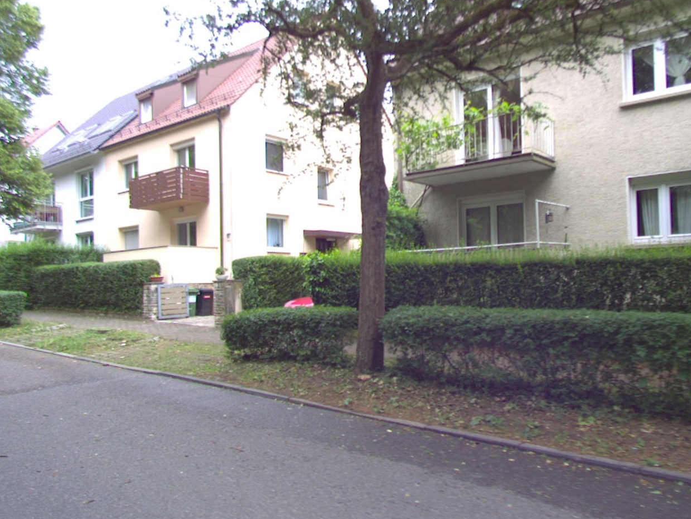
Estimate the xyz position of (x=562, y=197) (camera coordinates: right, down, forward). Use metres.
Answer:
(4.82, -1.34, 12.03)

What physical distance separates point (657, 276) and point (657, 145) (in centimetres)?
398

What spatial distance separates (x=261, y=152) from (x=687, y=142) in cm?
1440

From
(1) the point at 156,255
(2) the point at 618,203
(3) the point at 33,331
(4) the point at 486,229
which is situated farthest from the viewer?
(1) the point at 156,255

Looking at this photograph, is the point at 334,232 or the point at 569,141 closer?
the point at 569,141

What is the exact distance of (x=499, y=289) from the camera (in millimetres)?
9874

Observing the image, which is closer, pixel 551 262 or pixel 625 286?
pixel 625 286

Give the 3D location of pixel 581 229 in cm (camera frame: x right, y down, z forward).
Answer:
(513, -64, 1173)

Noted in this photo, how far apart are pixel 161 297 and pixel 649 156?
14075mm

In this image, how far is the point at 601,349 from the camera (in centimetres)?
513

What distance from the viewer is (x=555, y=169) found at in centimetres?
1216

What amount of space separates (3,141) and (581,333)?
21.2 metres

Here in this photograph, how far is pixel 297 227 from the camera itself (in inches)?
868

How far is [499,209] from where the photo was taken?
13.5 meters

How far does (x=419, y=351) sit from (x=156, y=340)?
620cm

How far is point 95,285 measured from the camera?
19738 mm

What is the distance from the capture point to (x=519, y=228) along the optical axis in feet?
43.2

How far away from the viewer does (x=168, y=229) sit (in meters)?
22.5

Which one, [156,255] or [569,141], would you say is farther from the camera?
[156,255]

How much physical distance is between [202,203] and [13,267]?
10.0m

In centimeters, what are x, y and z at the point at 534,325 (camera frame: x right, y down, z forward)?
(190, 64, 545)

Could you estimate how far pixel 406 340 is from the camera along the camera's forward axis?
21.5 feet

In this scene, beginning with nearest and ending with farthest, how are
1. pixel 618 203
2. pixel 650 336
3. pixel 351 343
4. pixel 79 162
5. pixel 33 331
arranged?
pixel 650 336 < pixel 351 343 < pixel 618 203 < pixel 33 331 < pixel 79 162
